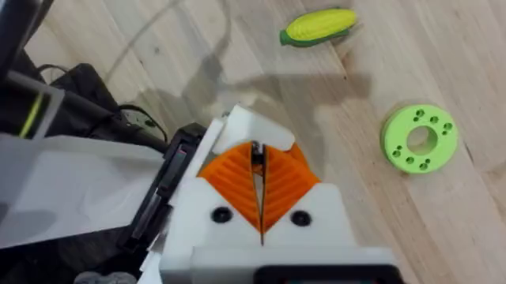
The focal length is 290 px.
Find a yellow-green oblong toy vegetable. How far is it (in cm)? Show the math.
Position in the image: (318, 27)
Endpoints: (280, 39), (355, 15)
Size in pixels = sqrt((355 - 280)**2 + (39 - 15)**2) = 79 px
Actual size ~ 9.4 cm
Depth = focal length * actual size / size in pixels = 290 * 9.4 / 79 = 34.5 cm
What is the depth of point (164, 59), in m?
0.390
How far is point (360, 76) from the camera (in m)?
0.376
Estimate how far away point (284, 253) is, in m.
0.104
